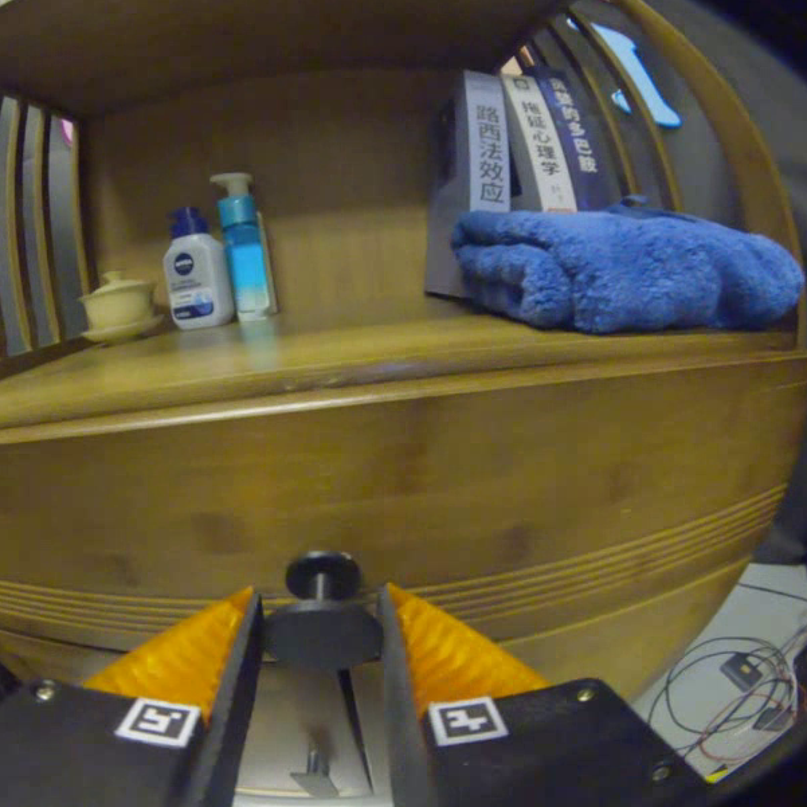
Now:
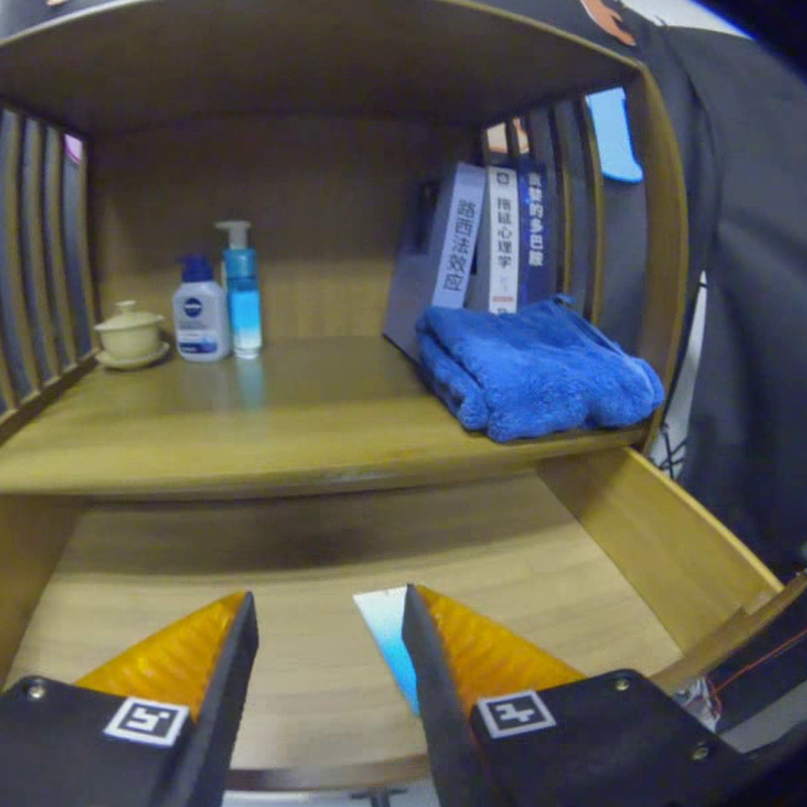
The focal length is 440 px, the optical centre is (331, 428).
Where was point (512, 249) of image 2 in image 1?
[555, 154]
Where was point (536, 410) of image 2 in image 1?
[646, 271]
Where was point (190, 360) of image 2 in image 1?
[186, 327]
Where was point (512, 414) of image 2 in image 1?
[609, 275]
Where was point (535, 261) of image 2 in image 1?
[587, 167]
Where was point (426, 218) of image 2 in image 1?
[447, 142]
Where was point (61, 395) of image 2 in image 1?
[30, 367]
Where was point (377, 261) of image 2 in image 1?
[407, 208]
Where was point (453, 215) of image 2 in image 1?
[473, 121]
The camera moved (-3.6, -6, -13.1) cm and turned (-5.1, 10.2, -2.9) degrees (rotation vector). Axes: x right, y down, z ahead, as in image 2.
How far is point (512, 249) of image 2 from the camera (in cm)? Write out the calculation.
Same point in image 1: (555, 154)
Lens distortion: too large to triangulate
Depth ≈ 39.2 cm
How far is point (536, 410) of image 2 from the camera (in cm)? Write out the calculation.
Same point in image 1: (646, 271)
Lens distortion: too large to triangulate
Depth ≈ 26.8 cm
